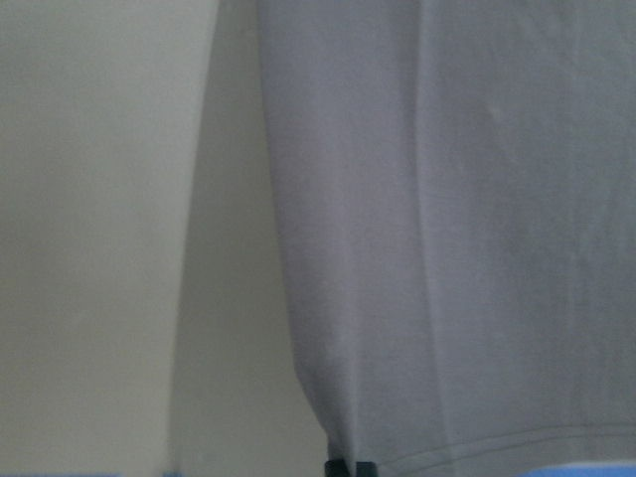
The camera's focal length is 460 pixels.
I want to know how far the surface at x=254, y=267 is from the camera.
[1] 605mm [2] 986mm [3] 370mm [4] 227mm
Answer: 4
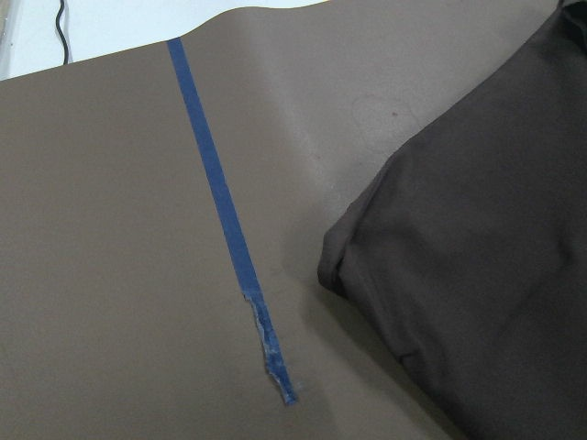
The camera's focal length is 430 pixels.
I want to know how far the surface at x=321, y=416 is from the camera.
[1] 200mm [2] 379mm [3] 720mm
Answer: 1
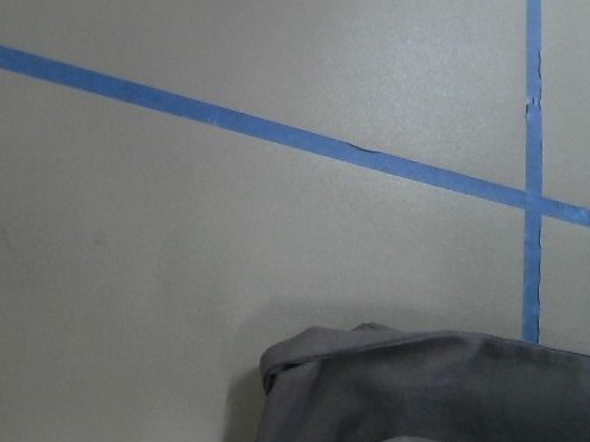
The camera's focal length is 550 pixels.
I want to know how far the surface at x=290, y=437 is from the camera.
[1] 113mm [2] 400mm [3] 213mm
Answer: 3
